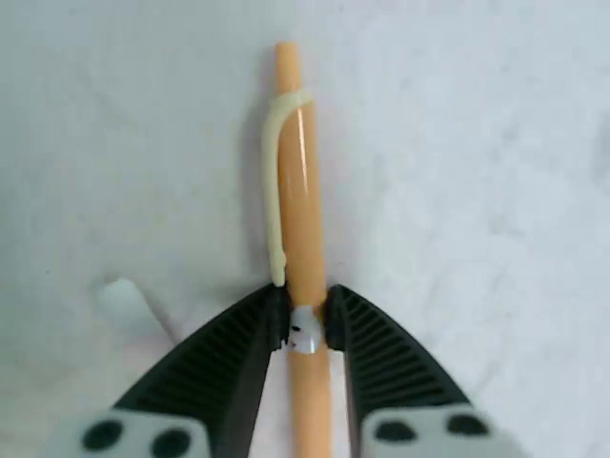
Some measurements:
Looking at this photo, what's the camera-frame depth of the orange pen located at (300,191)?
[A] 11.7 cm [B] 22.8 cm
A
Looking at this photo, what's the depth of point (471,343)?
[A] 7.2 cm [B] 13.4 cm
B
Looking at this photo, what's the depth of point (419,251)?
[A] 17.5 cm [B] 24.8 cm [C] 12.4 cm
C
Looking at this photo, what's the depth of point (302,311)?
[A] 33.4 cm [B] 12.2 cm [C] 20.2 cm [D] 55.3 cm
B
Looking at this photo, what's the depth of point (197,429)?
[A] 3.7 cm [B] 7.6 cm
B
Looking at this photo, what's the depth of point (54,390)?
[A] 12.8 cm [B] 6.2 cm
A
